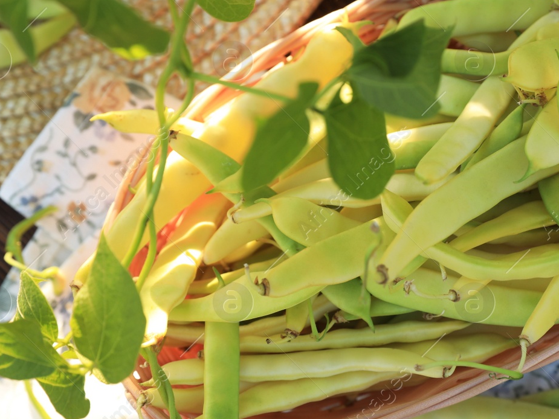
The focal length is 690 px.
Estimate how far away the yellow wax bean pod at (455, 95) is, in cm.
46.8
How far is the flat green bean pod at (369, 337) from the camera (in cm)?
48.3
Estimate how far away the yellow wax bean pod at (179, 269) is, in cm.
47.0
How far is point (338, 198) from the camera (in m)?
0.449
